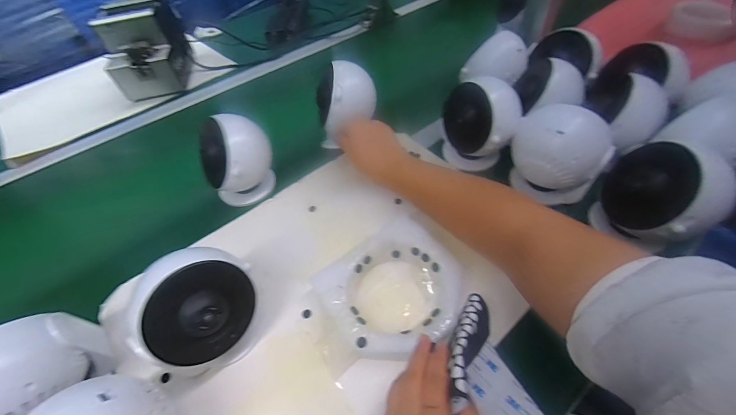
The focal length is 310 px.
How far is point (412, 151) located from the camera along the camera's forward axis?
522 millimetres

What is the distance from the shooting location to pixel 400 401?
23.9 centimetres

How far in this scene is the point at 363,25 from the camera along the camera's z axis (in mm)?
855

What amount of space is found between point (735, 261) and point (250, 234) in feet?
2.669

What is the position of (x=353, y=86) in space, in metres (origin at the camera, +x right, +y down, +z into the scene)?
(-0.021, -0.176, 0.457)

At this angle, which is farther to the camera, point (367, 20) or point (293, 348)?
point (367, 20)

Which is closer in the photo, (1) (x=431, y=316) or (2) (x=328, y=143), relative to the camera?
(1) (x=431, y=316)

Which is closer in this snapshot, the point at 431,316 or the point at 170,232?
the point at 431,316

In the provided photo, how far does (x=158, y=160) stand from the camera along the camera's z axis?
1.188 meters

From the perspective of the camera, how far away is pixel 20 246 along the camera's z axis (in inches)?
40.48

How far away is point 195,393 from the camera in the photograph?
0.319m

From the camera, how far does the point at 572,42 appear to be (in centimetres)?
50.5

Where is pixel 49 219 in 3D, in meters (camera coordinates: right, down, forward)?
(-1.055, 0.040, 1.038)

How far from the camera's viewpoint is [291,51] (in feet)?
2.637

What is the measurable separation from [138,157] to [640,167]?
1.397 metres

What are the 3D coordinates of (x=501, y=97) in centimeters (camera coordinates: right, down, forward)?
(18.6, -15.3, 43.8)

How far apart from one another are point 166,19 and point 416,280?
0.782m

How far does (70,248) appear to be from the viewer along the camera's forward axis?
1.118 meters

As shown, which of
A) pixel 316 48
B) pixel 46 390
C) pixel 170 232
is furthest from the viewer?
pixel 170 232

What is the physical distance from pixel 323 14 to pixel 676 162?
0.929m

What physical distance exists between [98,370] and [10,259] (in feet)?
3.775

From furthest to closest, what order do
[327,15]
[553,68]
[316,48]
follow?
[327,15] → [316,48] → [553,68]

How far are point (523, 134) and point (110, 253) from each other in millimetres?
1445
